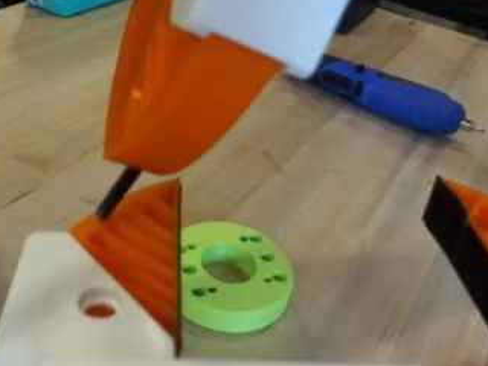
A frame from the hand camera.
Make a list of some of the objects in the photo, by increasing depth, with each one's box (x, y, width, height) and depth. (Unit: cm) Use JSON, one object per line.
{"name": "lime green plastic ring", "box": [180, 221, 113, 111], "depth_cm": 34.8}
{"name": "blue electric screwdriver", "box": [313, 55, 172, 81], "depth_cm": 57.0}

